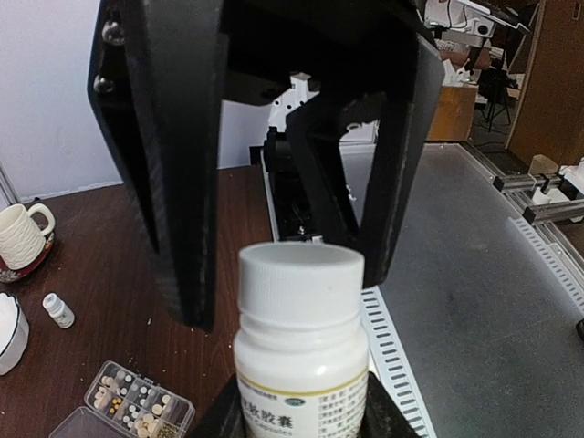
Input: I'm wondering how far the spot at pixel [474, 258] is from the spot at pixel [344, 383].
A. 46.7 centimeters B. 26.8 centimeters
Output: A. 46.7 centimeters
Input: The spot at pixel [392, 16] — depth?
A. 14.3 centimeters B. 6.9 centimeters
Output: B. 6.9 centimeters
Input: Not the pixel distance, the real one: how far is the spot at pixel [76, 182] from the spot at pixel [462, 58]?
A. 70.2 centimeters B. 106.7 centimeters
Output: B. 106.7 centimeters
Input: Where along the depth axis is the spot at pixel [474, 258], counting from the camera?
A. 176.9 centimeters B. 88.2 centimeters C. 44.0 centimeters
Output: C. 44.0 centimeters
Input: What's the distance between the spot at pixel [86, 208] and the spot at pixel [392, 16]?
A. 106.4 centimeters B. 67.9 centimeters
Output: B. 67.9 centimeters
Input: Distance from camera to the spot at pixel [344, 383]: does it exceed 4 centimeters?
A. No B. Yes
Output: B. Yes
